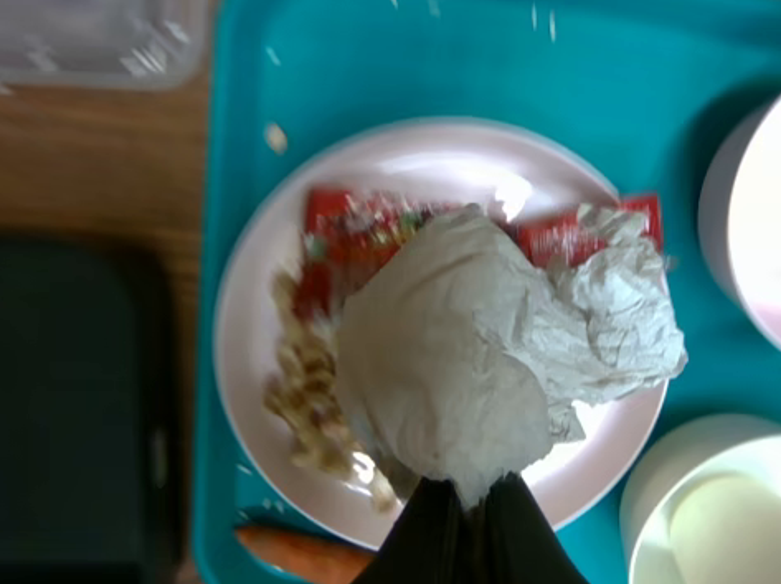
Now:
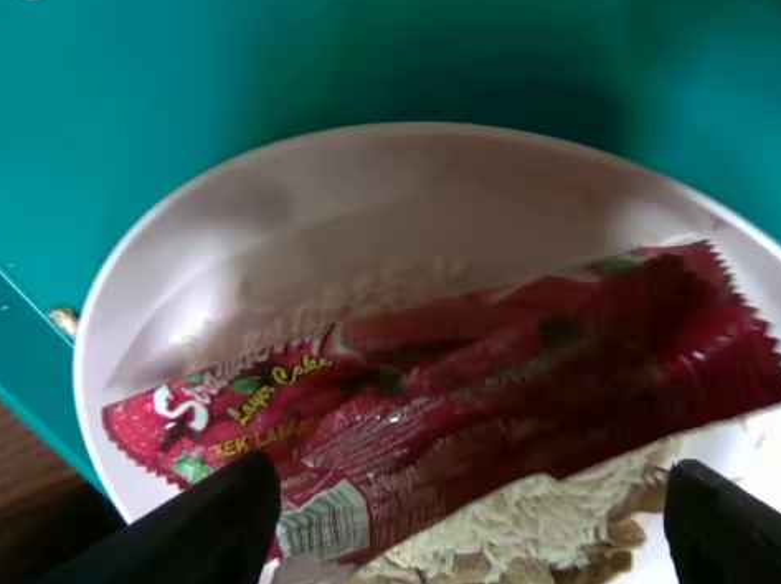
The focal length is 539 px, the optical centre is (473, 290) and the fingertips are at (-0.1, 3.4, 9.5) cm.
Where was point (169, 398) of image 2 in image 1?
[352, 211]
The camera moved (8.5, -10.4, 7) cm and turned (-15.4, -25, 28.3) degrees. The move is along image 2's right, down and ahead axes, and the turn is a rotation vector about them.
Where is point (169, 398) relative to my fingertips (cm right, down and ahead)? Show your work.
In image 1: (352, 211)
Lens distortion: small
Without the rotation = (352, 211) rotated by (15.4, 25, -28.3) degrees = (520, 73)
Disparity in x = 520 - 169 = 351 px
Pixels from centre = 520 - 473 = 47 px
Depth = (focal length * move right - pixels from centre * move ahead) / disparity = (539 * 8.5 - 47 * 7) / 351 = (4581.5 - 329) / 351 = 4252.5 / 351 = 12.1 cm
Right of the camera = (x - centre x) * depth / focal length = (169 - 473) * 12.1 / 539 = -6.8 cm
Down from the camera = (y - centre y) * depth / focal length = (398 - 290) * 12.1 / 539 = 2.4 cm
Offset = (right, down, depth) - fingertips = (-6.8, 2.4, 12.1) - (-0.1, 3.4, 9.5) = (-6.7, -1.0, 2.6) cm
Would closing now pinch that exact spot? no
